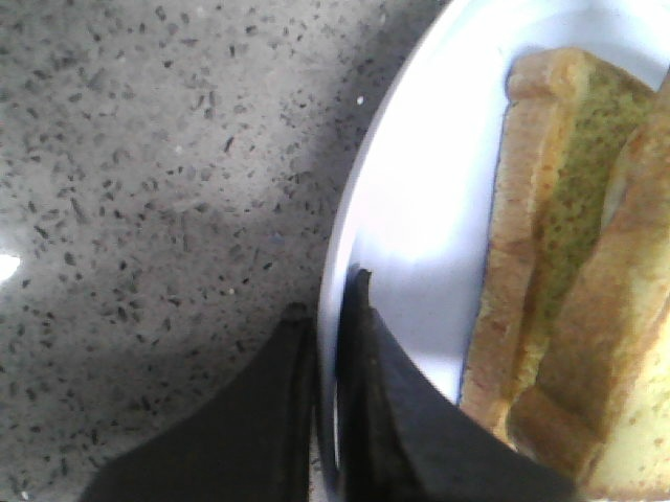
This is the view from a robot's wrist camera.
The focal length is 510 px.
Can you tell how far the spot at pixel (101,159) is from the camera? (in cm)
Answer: 11.1
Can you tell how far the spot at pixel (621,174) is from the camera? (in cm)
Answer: 13.0
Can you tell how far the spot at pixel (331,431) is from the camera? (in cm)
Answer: 11.5
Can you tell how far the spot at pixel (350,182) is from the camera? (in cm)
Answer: 11.3
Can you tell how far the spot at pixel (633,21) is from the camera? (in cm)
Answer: 16.3
